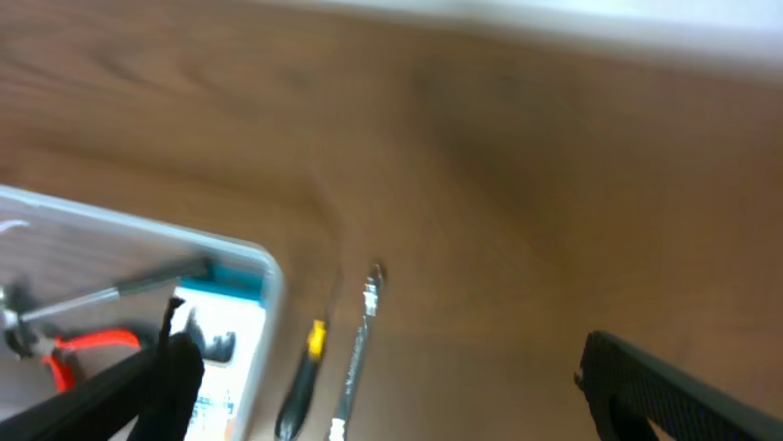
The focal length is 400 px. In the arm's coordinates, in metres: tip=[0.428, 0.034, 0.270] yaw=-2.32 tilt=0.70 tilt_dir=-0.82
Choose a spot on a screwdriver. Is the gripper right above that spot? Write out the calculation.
Screwdriver: at (291, 415)
Spot straight below the gripper: (371, 338)
Gap right in the image ≈ -0.065 m
Gap up in the image ≈ -0.062 m
Image right, in the arm's axes = (cos(yaw), sin(yaw)) = (cos(-2.32), sin(-2.32)) = (-0.681, -0.732)
Image up, in the arm's axes = (-sin(yaw), cos(yaw)) = (0.732, -0.681)
Move = gap right · image right + gap up · image up = -0.065 · (-0.681, -0.732) + (-0.062) · (0.732, -0.681) = (-0.001, 0.090) m
New position = tip + move = (0.428, 0.034) + (-0.001, 0.090) = (0.427, 0.124) m
Length of the move = √((-0.001)² + 0.090²) = 0.090 m
Lined up (within 0.02 m)? 0.090 ≥ 0.02, so no
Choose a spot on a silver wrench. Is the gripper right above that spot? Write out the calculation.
Silver wrench: at (376, 279)
Spot straight below the gripper: (371, 338)
Gap right in the image ≈ 0.004 m
Gap up in the image ≈ 0.053 m
Image right, in the arm's axes = (cos(yaw), sin(yaw)) = (cos(-2.32), sin(-2.32)) = (-0.681, -0.732)
Image up, in the arm's axes = (-sin(yaw), cos(yaw)) = (0.732, -0.681)
Move = gap right · image right + gap up · image up = 0.004 · (-0.681, -0.732) + 0.053 · (0.732, -0.681) = (0.036, -0.039) m
New position = tip + move = (0.428, 0.034) + (0.036, -0.039) = (0.464, -0.005) m
Length of the move = √(0.036² + (-0.039)²) = 0.053 m
Lined up (within 0.02 m)? 0.053 ≥ 0.02, so no
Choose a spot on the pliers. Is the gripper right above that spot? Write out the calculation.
Pliers: at (50, 348)
Spot straight below the gripper: (371, 338)
Gap right in the image ≈ -0.281 m
Gap up in the image ≈ -0.011 m
Image right, in the arm's axes = (cos(yaw), sin(yaw)) = (cos(-2.32), sin(-2.32)) = (-0.681, -0.732)
Image up, in the arm's axes = (-sin(yaw), cos(yaw)) = (0.732, -0.681)
Move = gap right · image right + gap up · image up = -0.281 · (-0.681, -0.732) + (-0.011) · (0.732, -0.681) = (0.183, 0.213) m
New position = tip + move = (0.428, 0.034) + (0.183, 0.213) = (0.611, 0.247) m
Length of the move = √(0.183² + 0.213²) = 0.281 m
Lined up (within 0.02 m)? 0.281 ≥ 0.02, so no
